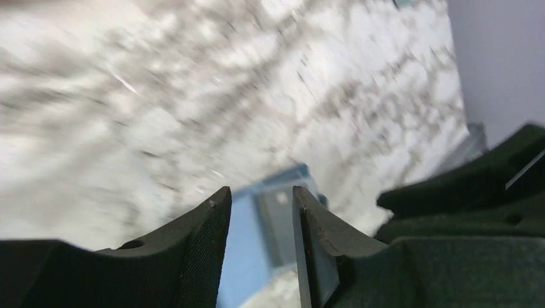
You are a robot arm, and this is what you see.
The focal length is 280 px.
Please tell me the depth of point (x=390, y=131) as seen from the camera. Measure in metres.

0.417

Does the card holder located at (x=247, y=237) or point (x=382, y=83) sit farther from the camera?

point (x=382, y=83)

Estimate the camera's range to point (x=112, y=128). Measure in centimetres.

20.8

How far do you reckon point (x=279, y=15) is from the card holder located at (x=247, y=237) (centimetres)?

22.9

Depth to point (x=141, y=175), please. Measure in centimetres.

22.1

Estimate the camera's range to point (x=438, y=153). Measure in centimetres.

51.0

